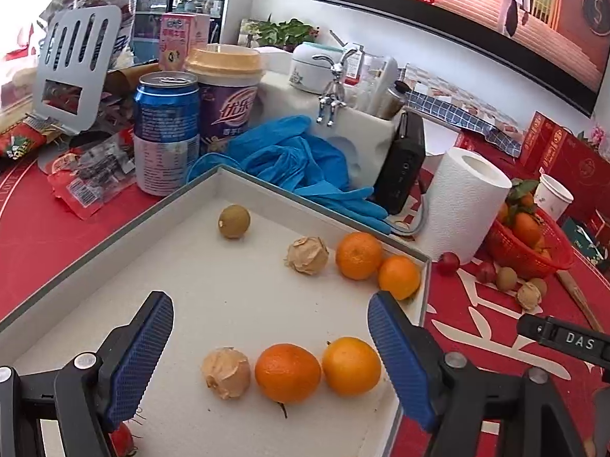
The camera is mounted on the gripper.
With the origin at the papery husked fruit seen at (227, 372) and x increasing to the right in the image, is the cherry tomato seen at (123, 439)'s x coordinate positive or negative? Negative
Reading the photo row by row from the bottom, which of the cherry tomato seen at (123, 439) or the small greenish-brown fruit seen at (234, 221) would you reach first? The cherry tomato
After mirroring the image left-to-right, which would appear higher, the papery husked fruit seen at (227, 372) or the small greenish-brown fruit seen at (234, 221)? The small greenish-brown fruit
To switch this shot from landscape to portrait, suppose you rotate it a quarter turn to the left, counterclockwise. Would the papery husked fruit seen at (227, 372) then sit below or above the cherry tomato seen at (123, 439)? Above
